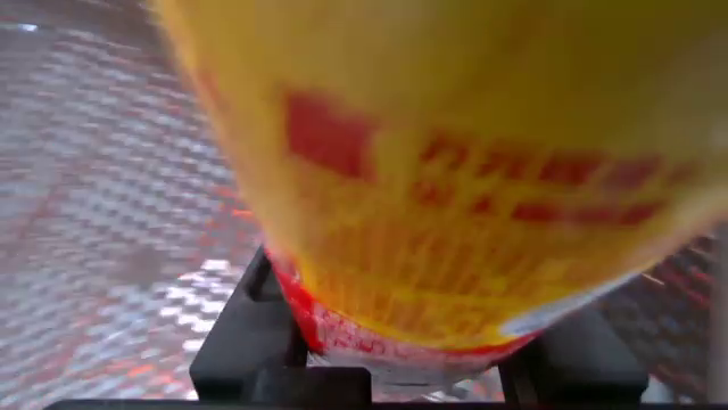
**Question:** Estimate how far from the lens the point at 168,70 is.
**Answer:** 23.6 cm.

